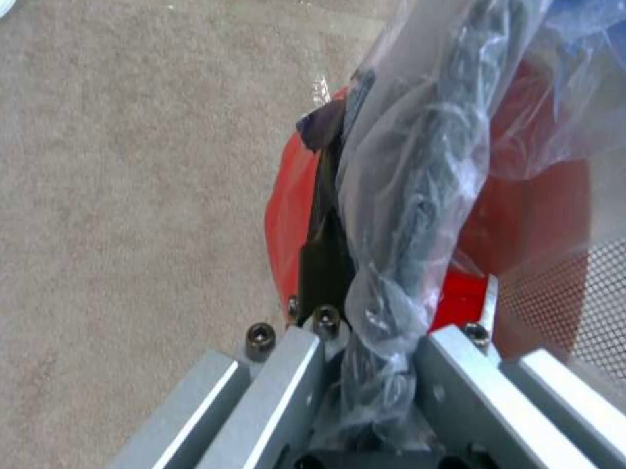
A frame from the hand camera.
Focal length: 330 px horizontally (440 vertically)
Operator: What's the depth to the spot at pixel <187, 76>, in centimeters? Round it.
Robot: 45 cm
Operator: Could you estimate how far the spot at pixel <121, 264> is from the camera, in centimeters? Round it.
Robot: 37 cm
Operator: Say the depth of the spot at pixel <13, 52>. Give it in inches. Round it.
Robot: 14 in
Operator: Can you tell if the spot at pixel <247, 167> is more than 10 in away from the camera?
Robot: yes
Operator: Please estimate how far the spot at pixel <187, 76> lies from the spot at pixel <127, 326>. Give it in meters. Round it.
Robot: 0.26 m
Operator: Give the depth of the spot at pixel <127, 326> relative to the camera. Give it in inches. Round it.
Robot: 14 in
